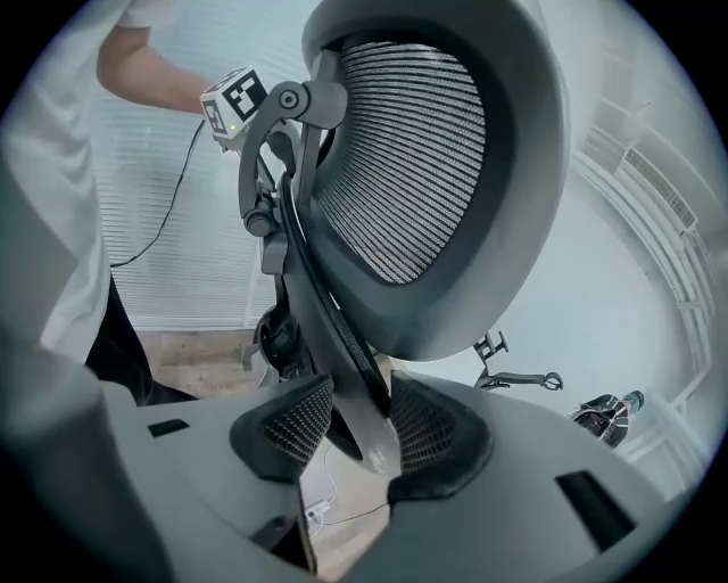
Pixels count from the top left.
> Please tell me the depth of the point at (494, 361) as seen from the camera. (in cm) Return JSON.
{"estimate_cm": 172.7}
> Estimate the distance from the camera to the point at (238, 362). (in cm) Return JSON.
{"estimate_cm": 81.7}
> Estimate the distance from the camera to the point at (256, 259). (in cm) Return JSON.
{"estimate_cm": 68.2}
